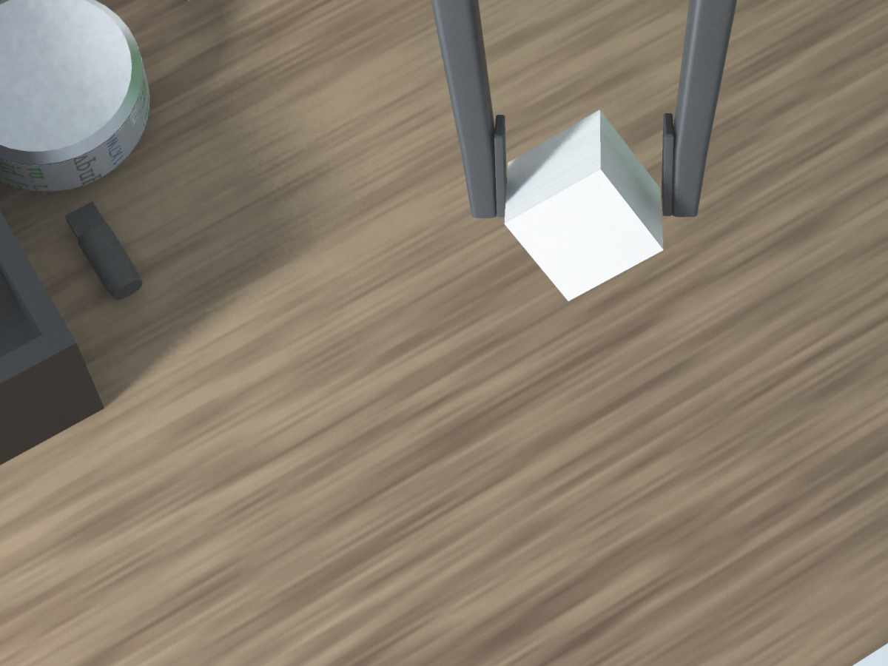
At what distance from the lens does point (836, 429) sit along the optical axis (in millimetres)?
846

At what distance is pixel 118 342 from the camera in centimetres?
85.6

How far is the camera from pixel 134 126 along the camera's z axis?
2.864 ft

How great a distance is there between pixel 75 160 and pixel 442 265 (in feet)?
0.533

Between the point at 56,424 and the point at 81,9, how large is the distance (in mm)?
183

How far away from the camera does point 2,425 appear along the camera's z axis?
802 mm

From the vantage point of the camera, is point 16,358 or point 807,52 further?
point 807,52

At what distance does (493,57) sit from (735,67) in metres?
0.109

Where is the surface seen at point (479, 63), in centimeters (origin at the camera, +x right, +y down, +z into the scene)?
(0.9, -6.6, 49.3)

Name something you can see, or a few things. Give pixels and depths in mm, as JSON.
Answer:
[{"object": "block", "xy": [584, 206], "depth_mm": 506}]

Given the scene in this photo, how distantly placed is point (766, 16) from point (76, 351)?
0.353 metres

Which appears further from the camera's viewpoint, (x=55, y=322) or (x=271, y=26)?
(x=271, y=26)

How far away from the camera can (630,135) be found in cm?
89.6

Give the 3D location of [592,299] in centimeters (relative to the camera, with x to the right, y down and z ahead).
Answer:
(6.4, -1.4, 86.6)

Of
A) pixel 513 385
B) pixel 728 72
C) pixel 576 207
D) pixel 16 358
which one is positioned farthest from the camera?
pixel 728 72

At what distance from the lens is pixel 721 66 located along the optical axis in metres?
0.490

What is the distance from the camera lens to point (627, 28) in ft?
3.005

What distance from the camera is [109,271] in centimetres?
85.4
